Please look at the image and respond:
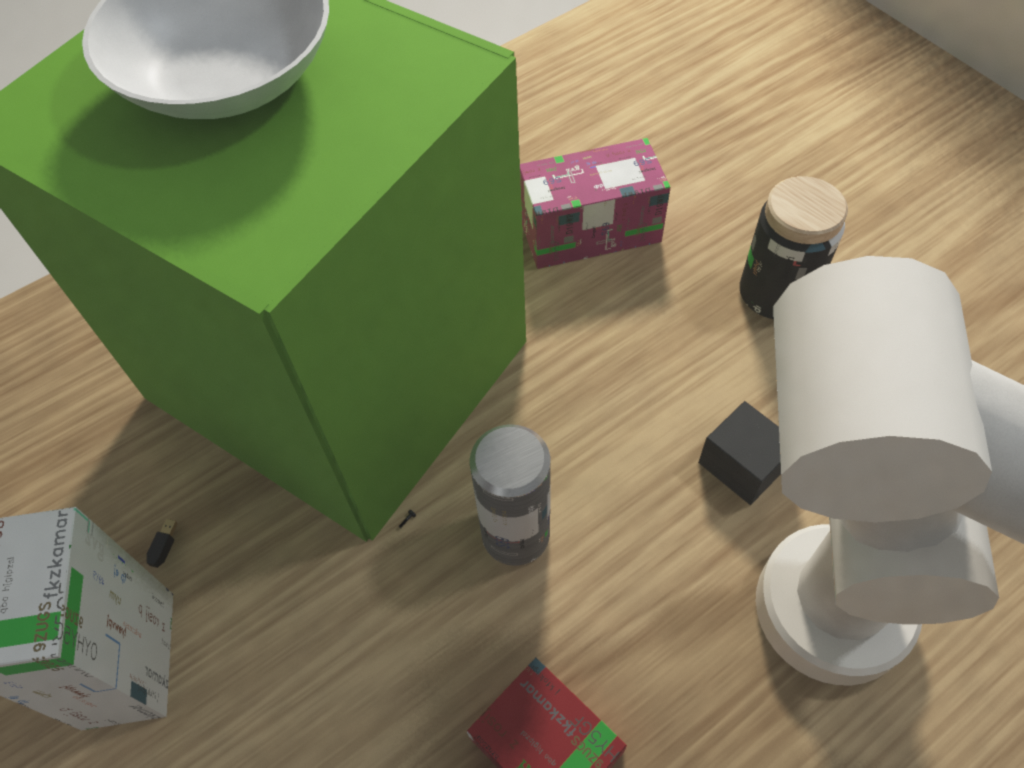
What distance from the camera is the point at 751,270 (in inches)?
29.96

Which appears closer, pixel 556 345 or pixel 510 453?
pixel 510 453

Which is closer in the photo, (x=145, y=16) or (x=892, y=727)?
(x=145, y=16)

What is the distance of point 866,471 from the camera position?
37.1 cm

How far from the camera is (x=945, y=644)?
0.636 meters

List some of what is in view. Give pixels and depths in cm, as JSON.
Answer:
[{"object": "block", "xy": [744, 452], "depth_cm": 67.3}, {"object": "box", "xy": [593, 202], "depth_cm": 77.1}]

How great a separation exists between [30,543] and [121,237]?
19.6 centimetres

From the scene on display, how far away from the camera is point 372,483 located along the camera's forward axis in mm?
641

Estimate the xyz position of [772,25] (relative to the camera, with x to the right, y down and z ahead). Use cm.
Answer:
(29.4, -40.5, 100.1)

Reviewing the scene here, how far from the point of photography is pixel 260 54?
533 millimetres

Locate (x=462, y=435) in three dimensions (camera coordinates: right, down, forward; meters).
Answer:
(-0.041, 0.043, 0.739)

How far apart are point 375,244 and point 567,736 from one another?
0.342 meters

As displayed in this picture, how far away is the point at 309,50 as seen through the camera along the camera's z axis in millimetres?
481

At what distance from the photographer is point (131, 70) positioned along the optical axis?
513 millimetres

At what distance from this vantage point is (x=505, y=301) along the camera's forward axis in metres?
0.699

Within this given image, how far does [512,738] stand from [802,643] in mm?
207

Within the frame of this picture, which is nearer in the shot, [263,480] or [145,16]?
[145,16]

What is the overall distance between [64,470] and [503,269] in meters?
0.403
